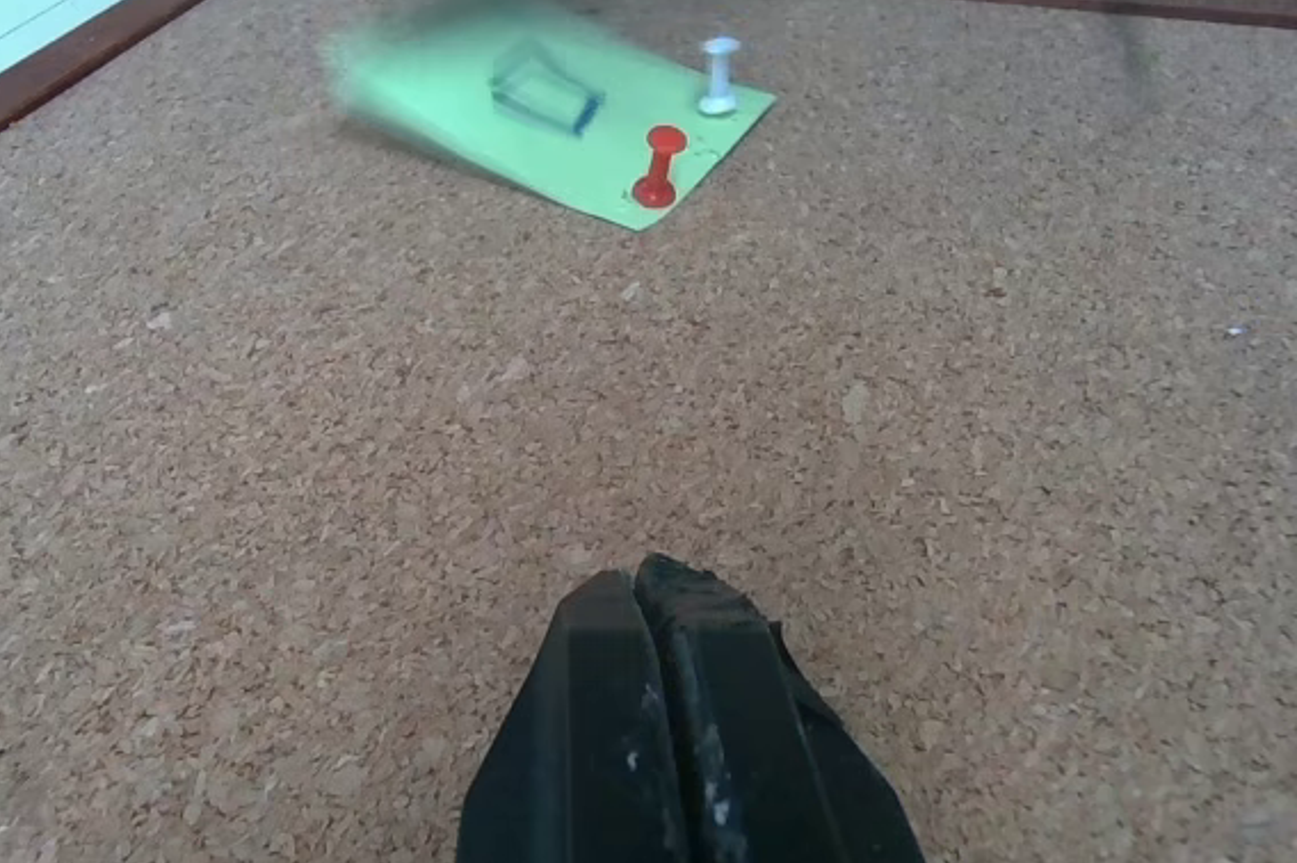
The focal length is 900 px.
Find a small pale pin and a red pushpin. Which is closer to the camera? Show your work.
Small pale pin: at (720, 71), depth ≈ 18.0 cm
Red pushpin: at (656, 174), depth ≈ 15.9 cm
Comparison: 15.9 < 18.0
Closer to the camera: red pushpin
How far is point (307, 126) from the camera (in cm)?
18.4
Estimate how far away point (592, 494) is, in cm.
11.8
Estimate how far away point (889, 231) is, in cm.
15.1
